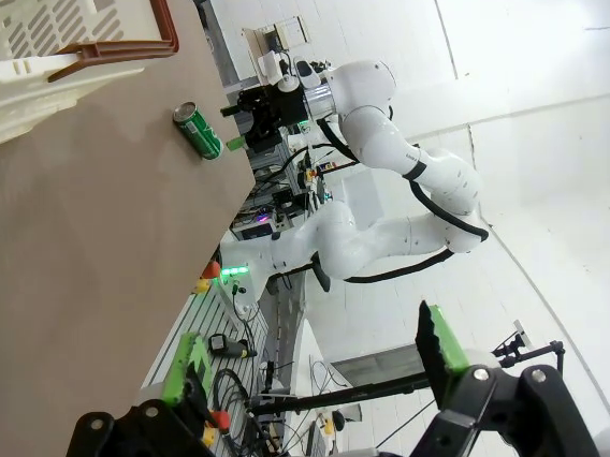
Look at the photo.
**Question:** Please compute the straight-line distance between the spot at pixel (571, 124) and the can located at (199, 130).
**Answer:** about 4.88m

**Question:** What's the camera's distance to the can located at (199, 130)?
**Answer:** about 0.73m

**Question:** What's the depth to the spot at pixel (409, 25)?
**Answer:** about 3.80m

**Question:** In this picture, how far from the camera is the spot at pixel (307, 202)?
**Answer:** about 2.90m

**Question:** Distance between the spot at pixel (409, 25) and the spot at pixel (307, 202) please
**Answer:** about 2.52m

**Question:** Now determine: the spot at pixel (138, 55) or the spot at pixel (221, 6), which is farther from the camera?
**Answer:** the spot at pixel (221, 6)

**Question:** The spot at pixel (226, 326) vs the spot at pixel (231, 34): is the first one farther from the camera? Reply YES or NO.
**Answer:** NO

